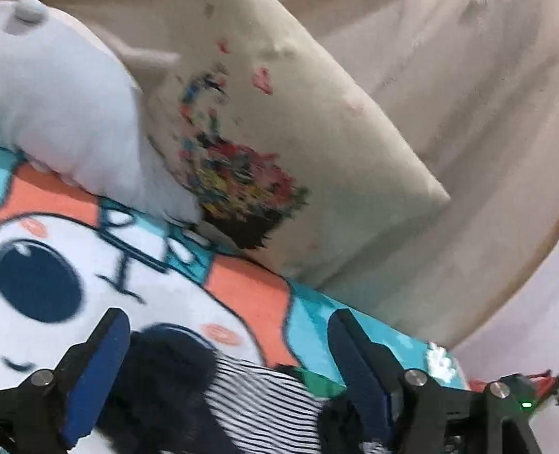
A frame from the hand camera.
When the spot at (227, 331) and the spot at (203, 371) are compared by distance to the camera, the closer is the spot at (203, 371).
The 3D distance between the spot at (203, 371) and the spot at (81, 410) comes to 19.1 centimetres.
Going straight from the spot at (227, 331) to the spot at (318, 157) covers 21.2 centimetres.
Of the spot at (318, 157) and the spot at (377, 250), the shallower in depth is the spot at (318, 157).
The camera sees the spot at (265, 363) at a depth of 33.5 centimetres.
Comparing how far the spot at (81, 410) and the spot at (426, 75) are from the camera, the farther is the spot at (426, 75).
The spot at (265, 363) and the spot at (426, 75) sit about 44.3 centimetres from each other.
